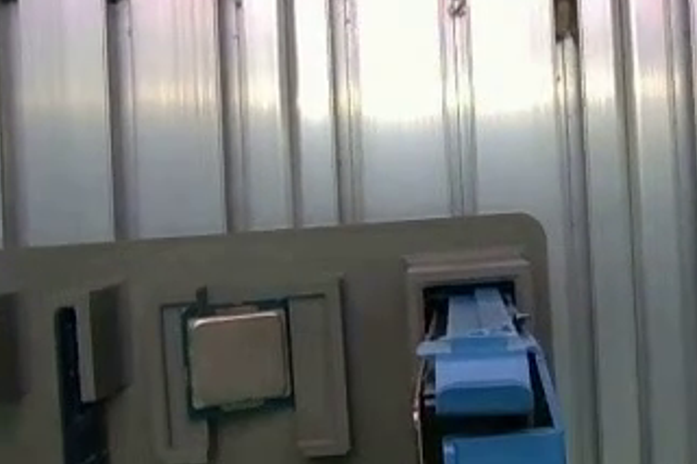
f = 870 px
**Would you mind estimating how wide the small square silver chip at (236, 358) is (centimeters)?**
3.3

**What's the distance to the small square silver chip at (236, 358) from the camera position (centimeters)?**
28.7

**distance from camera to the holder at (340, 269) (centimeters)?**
29.7

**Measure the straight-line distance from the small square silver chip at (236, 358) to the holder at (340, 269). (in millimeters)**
45

